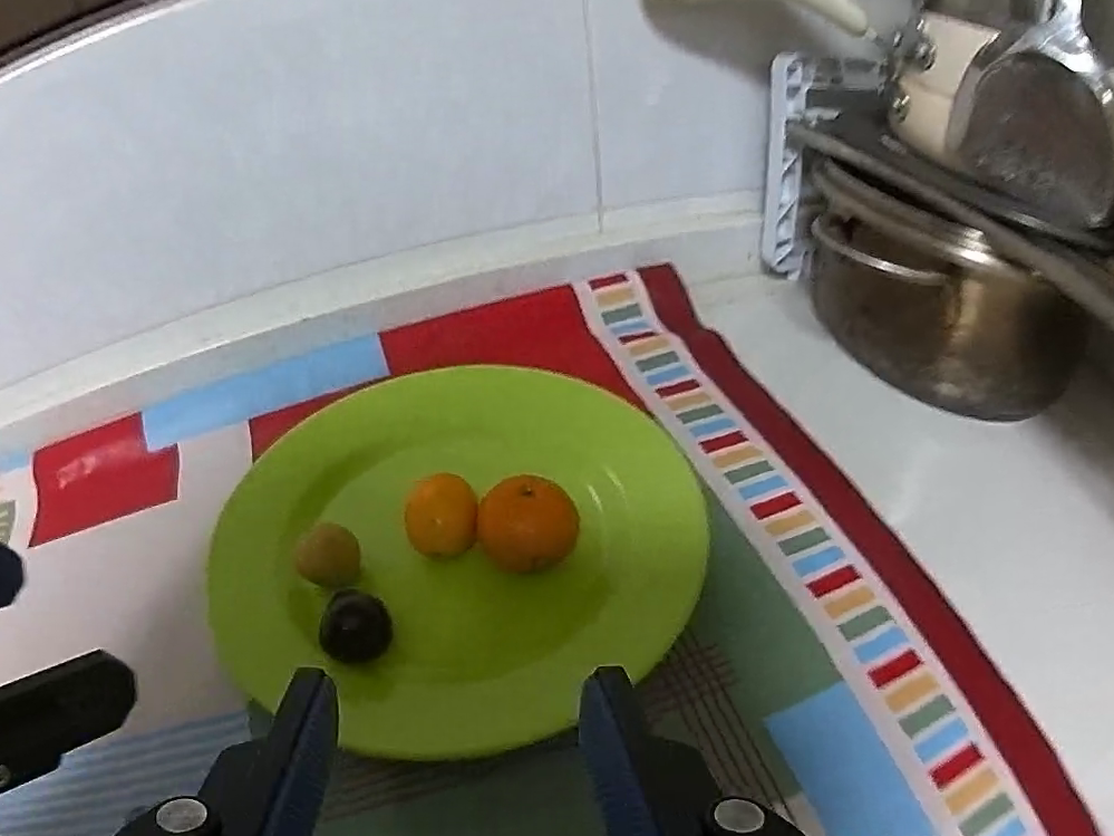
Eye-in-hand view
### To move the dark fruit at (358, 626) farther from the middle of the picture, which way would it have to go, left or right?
left

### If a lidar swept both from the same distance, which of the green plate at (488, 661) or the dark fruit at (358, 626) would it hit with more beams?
the green plate

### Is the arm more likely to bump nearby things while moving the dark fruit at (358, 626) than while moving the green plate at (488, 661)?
no

